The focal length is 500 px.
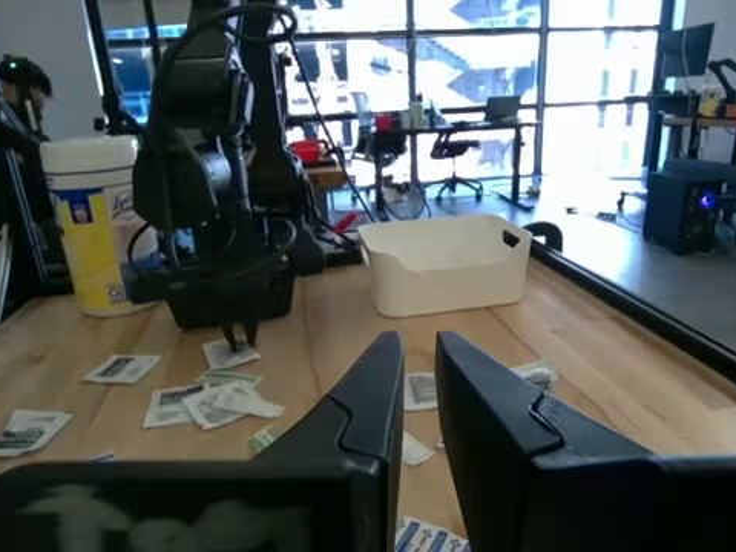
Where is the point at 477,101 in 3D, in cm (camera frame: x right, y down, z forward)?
(87.1, -137.9, 392.9)

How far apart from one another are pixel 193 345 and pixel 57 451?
17.1 centimetres

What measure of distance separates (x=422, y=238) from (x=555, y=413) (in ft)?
2.029

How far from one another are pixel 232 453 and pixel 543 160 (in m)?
4.209

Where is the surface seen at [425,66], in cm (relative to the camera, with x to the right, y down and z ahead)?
(44.2, -160.1, 380.1)

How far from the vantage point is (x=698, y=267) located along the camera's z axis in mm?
2775

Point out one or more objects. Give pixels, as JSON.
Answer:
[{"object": "white tray", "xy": [448, 262]}]

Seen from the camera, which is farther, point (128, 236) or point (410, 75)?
point (410, 75)

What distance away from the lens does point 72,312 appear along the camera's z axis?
64.3cm

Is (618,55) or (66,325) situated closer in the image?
(66,325)

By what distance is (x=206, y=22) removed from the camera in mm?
433

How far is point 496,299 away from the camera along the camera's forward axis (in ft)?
1.929

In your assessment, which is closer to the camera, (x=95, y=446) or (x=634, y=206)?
(x=95, y=446)

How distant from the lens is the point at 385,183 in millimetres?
3572

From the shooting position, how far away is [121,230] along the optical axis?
23.49 inches

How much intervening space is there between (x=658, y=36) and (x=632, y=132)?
739mm

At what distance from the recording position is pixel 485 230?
26.83 inches

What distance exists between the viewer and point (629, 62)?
394.0 cm
